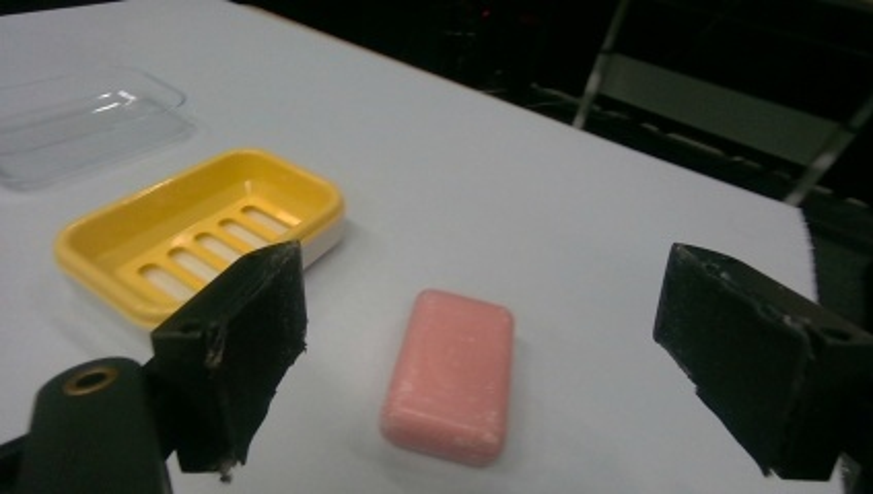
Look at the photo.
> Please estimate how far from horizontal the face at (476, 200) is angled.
0 degrees
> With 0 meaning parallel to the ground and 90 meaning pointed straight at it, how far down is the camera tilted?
41 degrees
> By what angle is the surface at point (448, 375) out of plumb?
87 degrees
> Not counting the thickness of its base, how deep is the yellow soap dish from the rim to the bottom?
2.6cm
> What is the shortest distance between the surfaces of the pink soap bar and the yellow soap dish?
6.8cm
